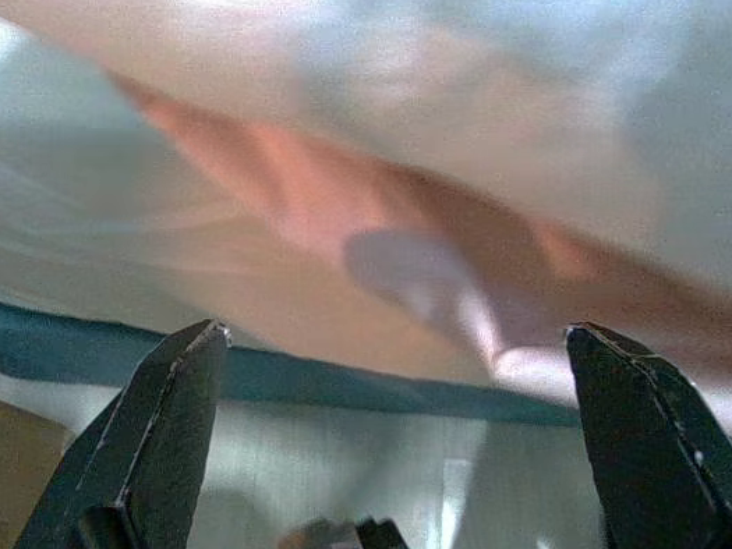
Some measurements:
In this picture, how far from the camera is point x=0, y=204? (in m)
0.237 meters
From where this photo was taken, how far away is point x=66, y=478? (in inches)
2.7 inches
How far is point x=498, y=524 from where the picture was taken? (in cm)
55.0 centimeters
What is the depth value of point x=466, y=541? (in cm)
54.1 centimeters
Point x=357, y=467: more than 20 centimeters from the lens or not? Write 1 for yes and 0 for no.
1
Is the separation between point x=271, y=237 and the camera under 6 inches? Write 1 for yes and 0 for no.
0
